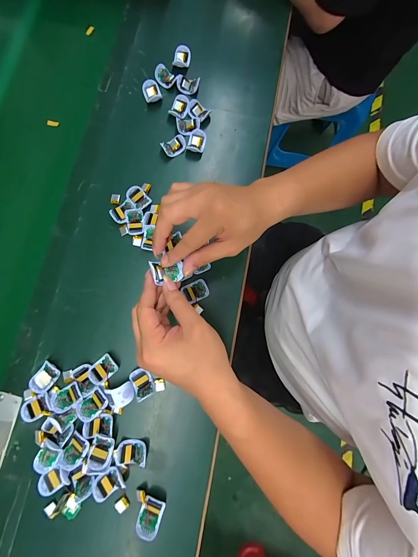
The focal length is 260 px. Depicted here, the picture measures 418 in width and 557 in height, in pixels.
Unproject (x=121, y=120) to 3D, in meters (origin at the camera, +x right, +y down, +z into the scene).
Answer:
(-0.167, -0.298, 0.441)

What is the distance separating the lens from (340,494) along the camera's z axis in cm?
31.1

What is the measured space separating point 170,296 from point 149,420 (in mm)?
228

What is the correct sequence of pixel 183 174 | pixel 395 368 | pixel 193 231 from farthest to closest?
pixel 183 174 > pixel 193 231 > pixel 395 368

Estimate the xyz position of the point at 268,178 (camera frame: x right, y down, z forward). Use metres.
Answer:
(0.072, -0.133, 0.329)

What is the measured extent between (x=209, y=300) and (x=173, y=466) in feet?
0.81

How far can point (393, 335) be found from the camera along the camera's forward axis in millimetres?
233

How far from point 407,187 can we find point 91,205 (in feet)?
1.47

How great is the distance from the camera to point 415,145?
0.953 feet

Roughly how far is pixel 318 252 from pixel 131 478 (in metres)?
0.44

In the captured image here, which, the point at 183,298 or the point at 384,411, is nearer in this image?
the point at 384,411

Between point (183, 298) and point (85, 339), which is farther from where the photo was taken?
point (85, 339)

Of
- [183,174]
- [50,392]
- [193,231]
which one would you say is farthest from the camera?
[183,174]

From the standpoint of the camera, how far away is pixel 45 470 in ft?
1.23

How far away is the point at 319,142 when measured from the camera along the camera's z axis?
1.34 meters

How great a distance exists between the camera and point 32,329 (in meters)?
0.40

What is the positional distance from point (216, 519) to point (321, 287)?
1153 millimetres

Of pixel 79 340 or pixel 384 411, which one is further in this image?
pixel 79 340

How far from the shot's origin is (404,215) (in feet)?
0.85

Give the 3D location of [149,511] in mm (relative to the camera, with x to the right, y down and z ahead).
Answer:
(-89, 320, 391)

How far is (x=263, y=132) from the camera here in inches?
17.99

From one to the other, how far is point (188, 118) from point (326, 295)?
0.39 meters

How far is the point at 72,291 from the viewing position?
0.41 meters
